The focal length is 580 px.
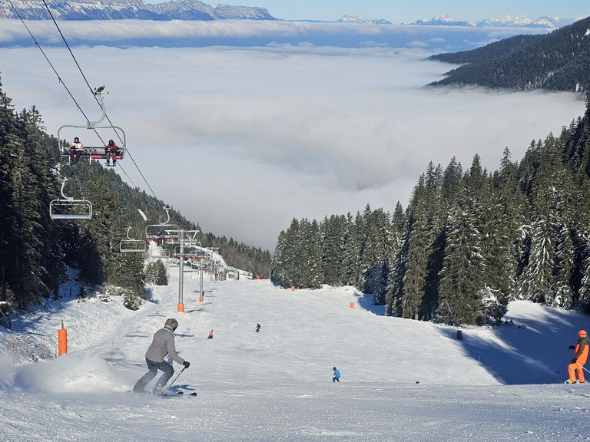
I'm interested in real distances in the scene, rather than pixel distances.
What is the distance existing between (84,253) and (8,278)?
2332 centimetres

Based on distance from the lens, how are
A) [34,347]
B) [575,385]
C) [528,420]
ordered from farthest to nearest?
[34,347]
[575,385]
[528,420]

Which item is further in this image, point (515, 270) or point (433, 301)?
point (515, 270)

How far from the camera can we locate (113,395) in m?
12.7

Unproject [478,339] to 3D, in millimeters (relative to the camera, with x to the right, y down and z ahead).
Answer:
(14654, 9453, 46469)

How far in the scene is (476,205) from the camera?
5644 centimetres

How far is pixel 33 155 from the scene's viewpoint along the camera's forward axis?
146 feet

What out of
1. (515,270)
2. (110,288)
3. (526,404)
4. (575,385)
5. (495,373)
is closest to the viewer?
(526,404)

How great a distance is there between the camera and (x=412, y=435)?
9.07 metres

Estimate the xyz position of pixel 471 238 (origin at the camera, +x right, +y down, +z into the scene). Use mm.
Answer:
(15931, 1562, 52719)

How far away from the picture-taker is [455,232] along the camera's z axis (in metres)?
53.0

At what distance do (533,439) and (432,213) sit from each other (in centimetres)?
6107

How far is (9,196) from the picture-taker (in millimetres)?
33188

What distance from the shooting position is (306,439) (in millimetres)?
8844

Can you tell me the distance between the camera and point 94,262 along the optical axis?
54844 mm

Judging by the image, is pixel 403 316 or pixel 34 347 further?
pixel 403 316

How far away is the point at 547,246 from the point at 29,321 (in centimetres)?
5360

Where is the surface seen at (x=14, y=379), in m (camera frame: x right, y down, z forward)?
(-6.16, 3.49, 12.84)

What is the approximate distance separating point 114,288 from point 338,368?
3325 cm

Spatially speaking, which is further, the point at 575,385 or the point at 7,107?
the point at 7,107

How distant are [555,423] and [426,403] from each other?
3647mm

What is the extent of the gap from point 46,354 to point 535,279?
56.2 metres

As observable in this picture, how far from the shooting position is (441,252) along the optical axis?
59.8 metres
